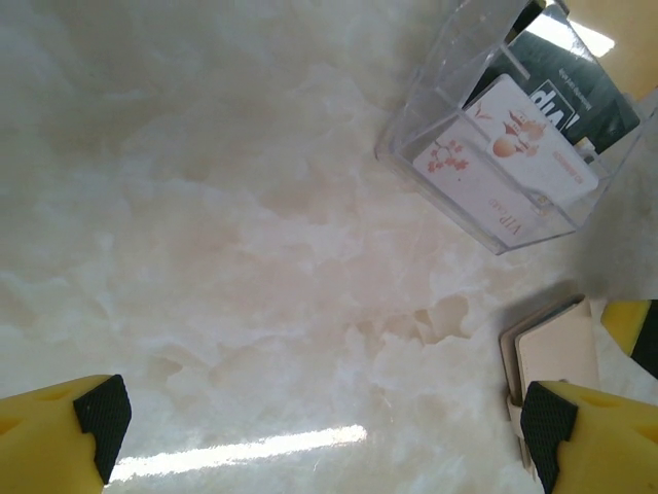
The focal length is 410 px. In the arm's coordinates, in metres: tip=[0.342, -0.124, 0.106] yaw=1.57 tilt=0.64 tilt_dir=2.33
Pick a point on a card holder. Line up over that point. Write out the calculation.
Card holder: pixel (442, 124)
Going straight down, the gripper lands at: (223, 322)
Gap right in the picture ≈ 0.090 m
Gap up in the picture ≈ 0.089 m
Picture right, in the arm's axes = (cos(yaw), sin(yaw)) = (cos(1.57), sin(1.57)) = (0.001, 1.000)
Picture up, in the arm's axes = (-sin(yaw), cos(yaw)) = (-1.000, 0.001)
Move = gap right · picture right + gap up · picture up = 0.090 · (0.001, 1.000) + 0.089 · (-1.000, 0.001) = (-0.089, 0.090) m
Target = tip + move = (0.342, -0.124) + (-0.089, 0.090) = (0.253, -0.034) m
Distance to move = √((-0.089)² + 0.090²) = 0.127 m
Lined up before the move (within 0.02 m)? 0.127 ≥ 0.02, so no
